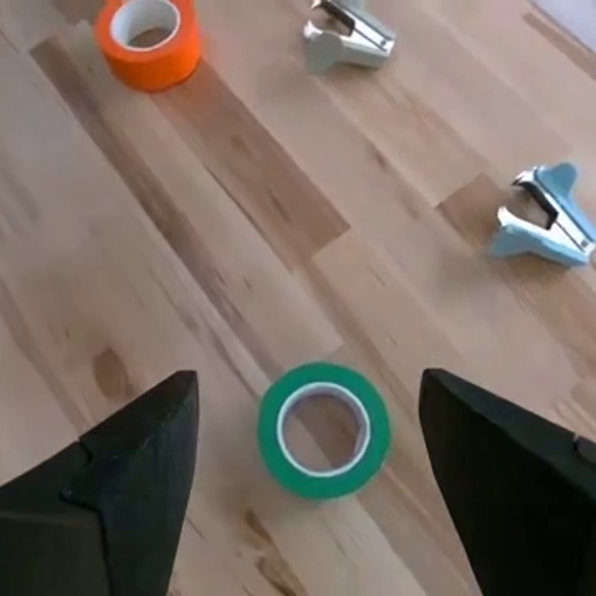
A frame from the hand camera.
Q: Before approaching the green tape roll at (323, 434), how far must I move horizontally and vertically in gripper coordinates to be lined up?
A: Right 0.017 metres; down 0.102 metres
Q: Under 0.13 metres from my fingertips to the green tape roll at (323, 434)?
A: No
